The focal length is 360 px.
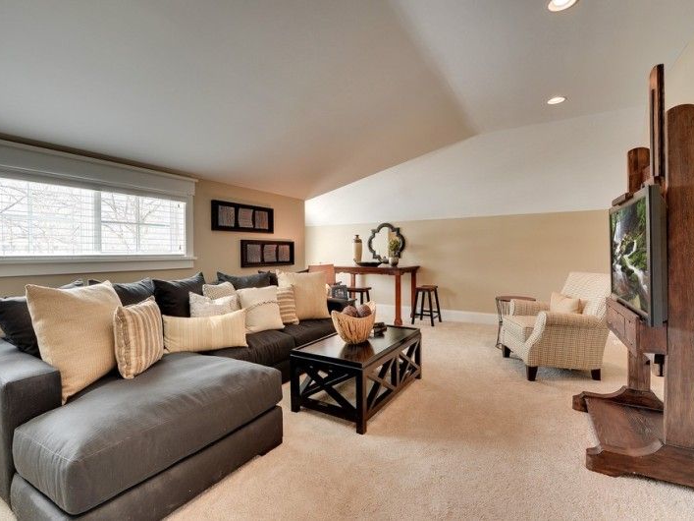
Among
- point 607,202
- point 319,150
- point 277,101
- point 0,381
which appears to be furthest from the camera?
point 607,202

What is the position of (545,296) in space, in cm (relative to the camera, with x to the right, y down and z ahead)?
(265, 48, 491)

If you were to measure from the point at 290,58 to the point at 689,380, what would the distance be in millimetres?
2745

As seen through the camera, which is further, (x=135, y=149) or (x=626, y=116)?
(x=626, y=116)

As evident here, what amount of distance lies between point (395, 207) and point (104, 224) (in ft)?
13.3

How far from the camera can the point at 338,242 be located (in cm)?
656

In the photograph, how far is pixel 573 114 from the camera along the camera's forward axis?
365 centimetres

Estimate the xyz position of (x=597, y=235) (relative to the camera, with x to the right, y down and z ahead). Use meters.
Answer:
(3.12, -0.31, 4.59)

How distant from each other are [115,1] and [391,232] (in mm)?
4685

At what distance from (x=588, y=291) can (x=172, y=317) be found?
140 inches

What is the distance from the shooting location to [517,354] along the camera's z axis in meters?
3.28

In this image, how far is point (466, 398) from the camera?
265cm

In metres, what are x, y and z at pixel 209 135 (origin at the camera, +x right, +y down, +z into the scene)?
(-1.10, -1.00, 2.82)

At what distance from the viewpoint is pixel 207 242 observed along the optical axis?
3.66 metres

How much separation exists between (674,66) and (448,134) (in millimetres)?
1777

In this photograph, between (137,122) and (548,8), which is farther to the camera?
(137,122)

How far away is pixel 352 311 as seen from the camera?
2.59 metres

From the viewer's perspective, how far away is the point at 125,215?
9.67ft

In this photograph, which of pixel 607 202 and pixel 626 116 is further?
pixel 607 202

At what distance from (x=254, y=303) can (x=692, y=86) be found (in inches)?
135

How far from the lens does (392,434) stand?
2113 mm

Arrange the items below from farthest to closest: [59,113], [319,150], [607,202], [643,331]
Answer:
1. [607,202]
2. [319,150]
3. [59,113]
4. [643,331]

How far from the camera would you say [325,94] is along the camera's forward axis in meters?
2.69
